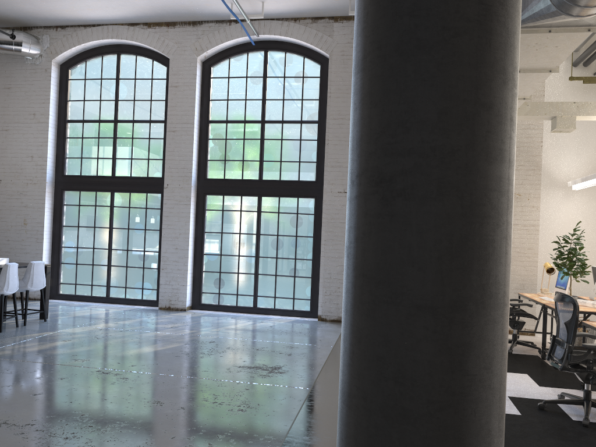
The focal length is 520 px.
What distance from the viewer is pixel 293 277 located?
9571mm

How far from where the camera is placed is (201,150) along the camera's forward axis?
9.86 metres

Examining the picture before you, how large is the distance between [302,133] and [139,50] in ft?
12.0

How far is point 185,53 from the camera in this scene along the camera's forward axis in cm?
968

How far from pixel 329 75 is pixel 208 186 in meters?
3.03

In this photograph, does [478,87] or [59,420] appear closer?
[478,87]

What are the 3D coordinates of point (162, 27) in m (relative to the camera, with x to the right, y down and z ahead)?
(-2.57, -3.87, 9.77)

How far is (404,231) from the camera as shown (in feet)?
4.83

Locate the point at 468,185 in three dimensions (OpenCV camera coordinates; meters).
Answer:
(0.48, -0.13, 1.45)

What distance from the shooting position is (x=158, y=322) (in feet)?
27.2

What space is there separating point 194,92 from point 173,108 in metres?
0.51

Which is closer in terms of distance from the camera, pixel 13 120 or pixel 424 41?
pixel 424 41

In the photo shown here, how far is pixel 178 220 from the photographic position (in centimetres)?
965

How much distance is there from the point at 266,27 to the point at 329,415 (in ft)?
24.2

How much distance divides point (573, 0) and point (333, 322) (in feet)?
22.8

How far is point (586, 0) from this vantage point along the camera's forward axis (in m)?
2.76

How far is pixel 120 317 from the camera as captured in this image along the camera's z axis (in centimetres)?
863

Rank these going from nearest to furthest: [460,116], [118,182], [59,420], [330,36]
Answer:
1. [460,116]
2. [59,420]
3. [330,36]
4. [118,182]

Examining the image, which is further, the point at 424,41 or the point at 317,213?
the point at 317,213

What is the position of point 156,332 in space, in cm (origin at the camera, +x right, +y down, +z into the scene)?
(-206, 147, 749)

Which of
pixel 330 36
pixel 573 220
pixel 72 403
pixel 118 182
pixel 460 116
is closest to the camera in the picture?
pixel 460 116

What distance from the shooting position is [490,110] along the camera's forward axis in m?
1.47

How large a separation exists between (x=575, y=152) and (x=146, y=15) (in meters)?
7.86
